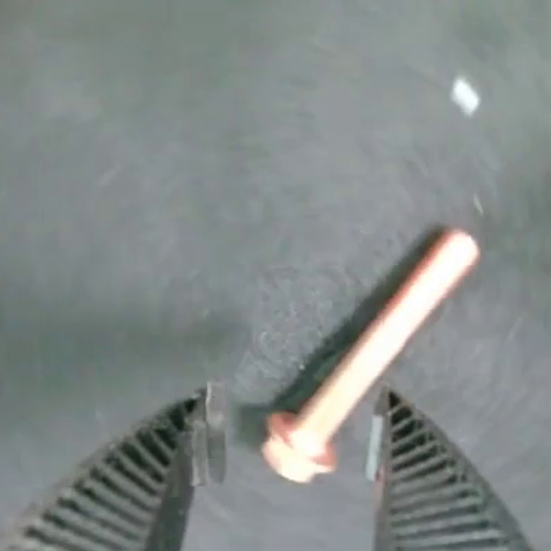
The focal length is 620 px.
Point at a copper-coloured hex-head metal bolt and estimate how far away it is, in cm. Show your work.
Pixel: (297, 449)
Edge pixels: (275, 470), (477, 260)
Apparent size = √((477 − 275)² + (470 − 260)²) = 291 px
Real size ≈ 7.2 cm
Depth = focal length × real size ÷ apparent size = 620 × 7.2 ÷ 291 = 15.3 cm
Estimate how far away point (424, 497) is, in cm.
9.7
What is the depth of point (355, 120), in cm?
13.6
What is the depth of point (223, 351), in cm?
16.1
